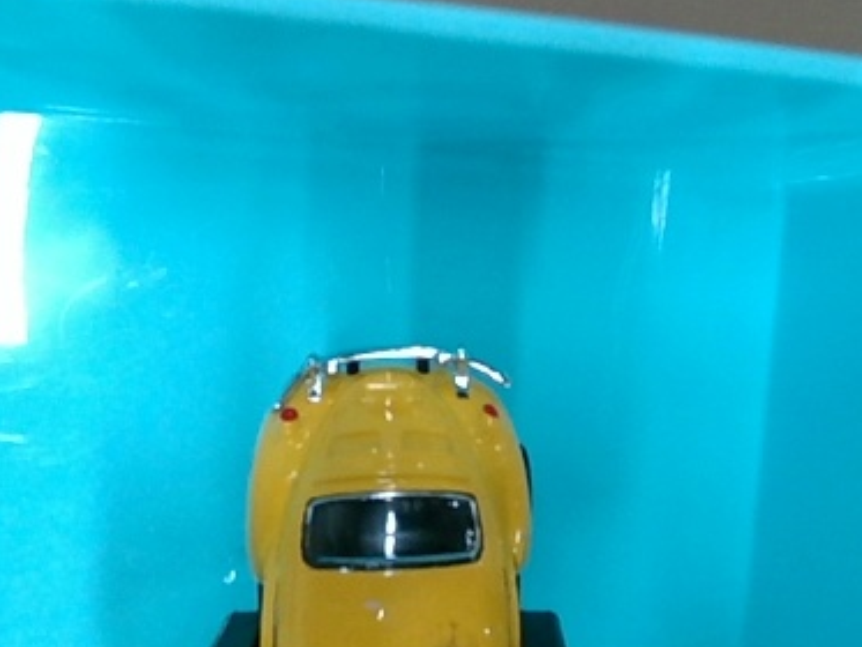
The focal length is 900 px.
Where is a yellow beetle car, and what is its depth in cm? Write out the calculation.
Position in the image: (389, 486)
Edge pixels: (262, 606), (518, 606)
Span in the image = 518 - 262 = 256 px
Physical span ≈ 3.9 cm
Distance from the camera = focal length * physical span / span in the image = 900 * 3.9 / 256 = 13.7 cm
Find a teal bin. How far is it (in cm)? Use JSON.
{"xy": [40, 213], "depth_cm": 20.0}
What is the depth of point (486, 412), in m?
0.162
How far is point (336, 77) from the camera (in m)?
0.156
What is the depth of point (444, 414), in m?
0.153
